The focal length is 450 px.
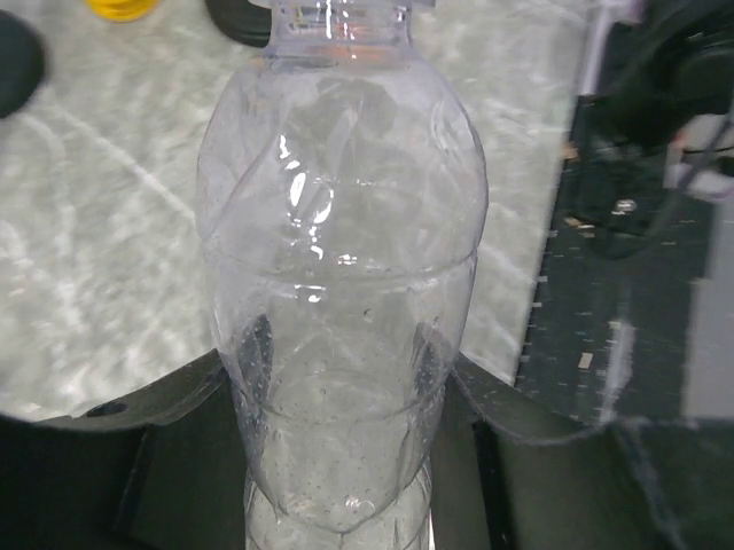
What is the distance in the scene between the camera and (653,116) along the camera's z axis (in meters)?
0.318

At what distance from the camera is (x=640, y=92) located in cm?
31.0

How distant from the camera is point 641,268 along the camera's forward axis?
0.336 m

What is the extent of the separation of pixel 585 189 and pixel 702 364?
0.499 ft

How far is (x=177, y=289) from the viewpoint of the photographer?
0.327 metres

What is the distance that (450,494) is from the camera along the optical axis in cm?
9.3

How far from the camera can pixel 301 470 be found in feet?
0.276

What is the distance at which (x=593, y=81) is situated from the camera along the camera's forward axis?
0.382 meters

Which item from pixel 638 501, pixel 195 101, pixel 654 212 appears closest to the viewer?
pixel 638 501

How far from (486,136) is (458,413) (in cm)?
32.7

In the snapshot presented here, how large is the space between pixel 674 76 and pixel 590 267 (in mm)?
135

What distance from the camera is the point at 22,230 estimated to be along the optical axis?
336 millimetres

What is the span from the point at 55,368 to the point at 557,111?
0.436 metres

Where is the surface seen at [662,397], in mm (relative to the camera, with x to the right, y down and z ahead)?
(207, 83, 310)

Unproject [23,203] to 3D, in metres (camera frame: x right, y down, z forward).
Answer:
(-0.264, -0.058, 0.342)

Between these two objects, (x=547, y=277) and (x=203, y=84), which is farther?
(x=203, y=84)

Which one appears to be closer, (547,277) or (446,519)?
(446,519)
